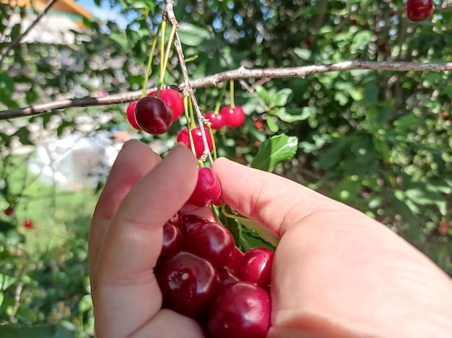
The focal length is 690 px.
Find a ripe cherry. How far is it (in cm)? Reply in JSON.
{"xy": [187, 284], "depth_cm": 22.2}
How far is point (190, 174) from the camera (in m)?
0.205
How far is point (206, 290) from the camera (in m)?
0.225
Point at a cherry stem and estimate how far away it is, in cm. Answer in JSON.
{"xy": [150, 61], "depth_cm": 27.3}
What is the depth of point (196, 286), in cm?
22.4
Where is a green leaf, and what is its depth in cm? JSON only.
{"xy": [275, 152], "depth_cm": 28.2}
